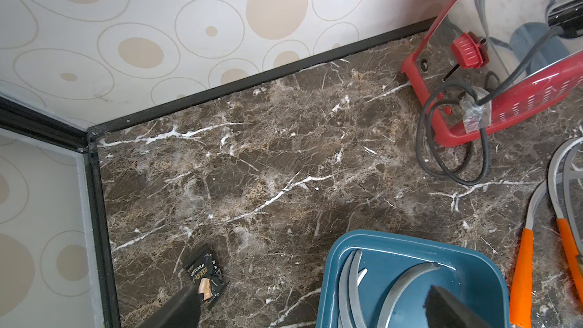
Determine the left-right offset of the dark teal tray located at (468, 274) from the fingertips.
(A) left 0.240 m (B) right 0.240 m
B
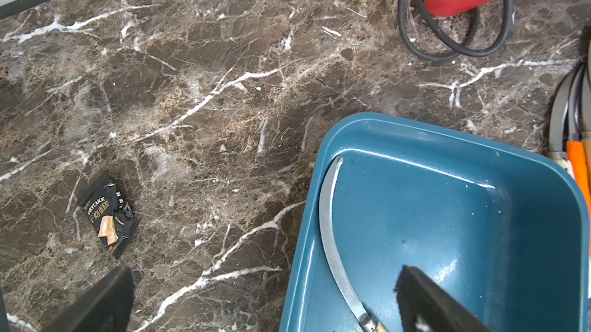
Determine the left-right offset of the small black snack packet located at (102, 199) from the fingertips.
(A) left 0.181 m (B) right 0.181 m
A
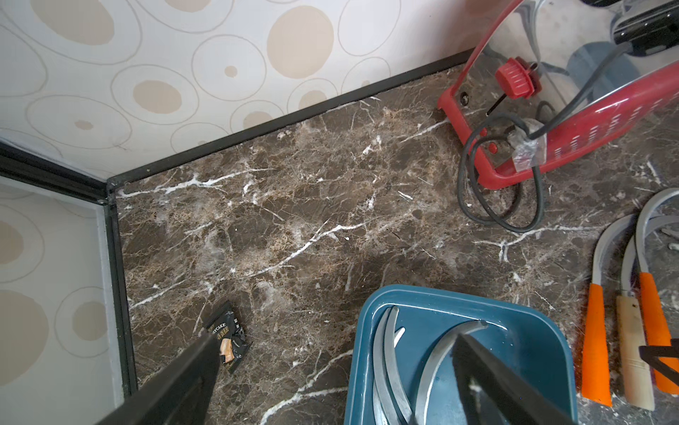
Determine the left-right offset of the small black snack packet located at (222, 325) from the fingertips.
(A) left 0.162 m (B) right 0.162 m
A
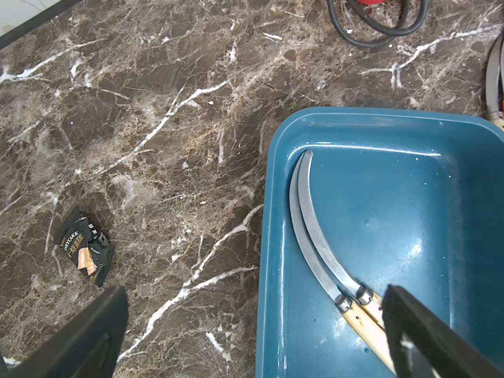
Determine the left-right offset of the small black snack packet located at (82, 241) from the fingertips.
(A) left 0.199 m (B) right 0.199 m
A
